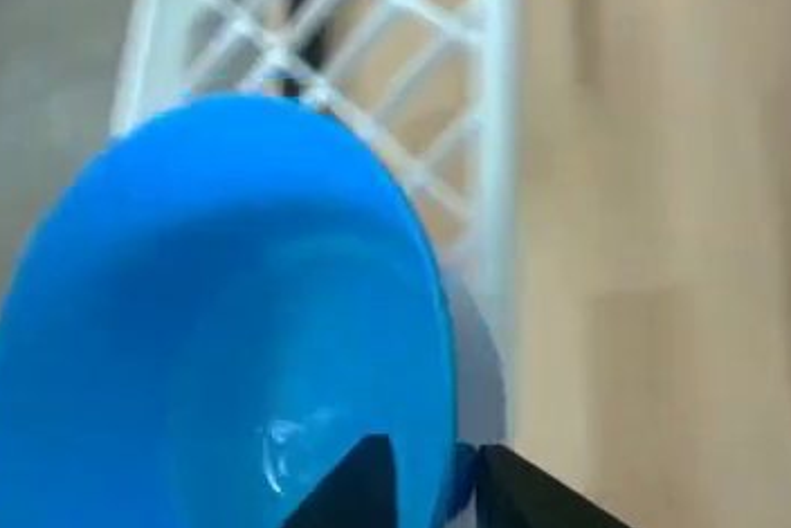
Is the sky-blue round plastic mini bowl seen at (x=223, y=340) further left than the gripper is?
Yes.
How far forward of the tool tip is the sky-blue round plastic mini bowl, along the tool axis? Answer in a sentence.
I'd say 0.065 m.
